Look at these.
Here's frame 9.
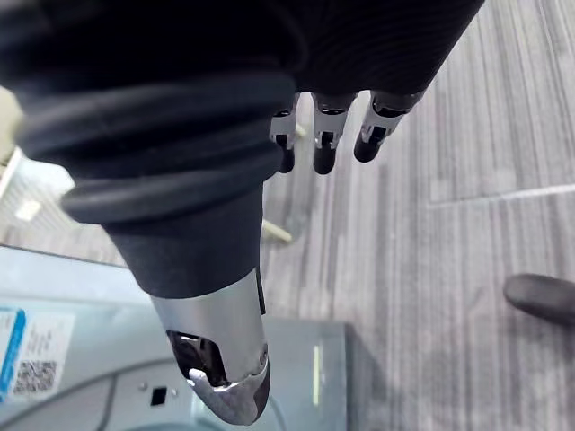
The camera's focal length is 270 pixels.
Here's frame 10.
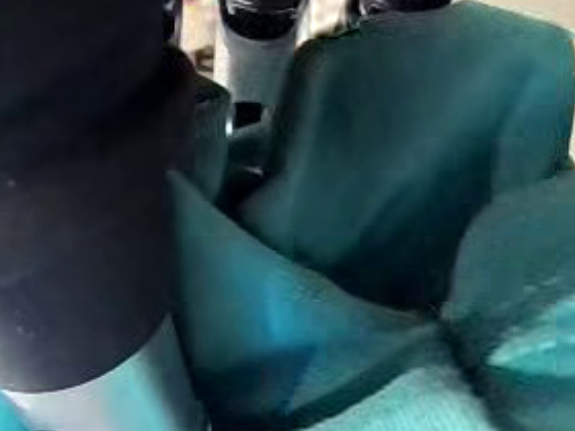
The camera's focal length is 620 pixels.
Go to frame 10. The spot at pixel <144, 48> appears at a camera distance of 6.7 cm.
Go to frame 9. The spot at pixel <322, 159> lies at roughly 18.7 cm from the camera.
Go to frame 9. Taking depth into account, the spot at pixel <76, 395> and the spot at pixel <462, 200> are 64.8 cm apart.
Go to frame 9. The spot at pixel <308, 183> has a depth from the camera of 77.3 cm.
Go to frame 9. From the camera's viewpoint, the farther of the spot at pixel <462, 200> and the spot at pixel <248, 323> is the spot at pixel <462, 200>.
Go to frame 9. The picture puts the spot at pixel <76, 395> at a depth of 23.2 cm.
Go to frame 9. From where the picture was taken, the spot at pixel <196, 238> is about 5.3 cm away.
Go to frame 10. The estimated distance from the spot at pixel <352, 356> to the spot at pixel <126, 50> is 4.9 cm.
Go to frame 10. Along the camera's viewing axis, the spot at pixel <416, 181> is 11.0 cm out.
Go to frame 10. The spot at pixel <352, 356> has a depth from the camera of 8.6 cm.
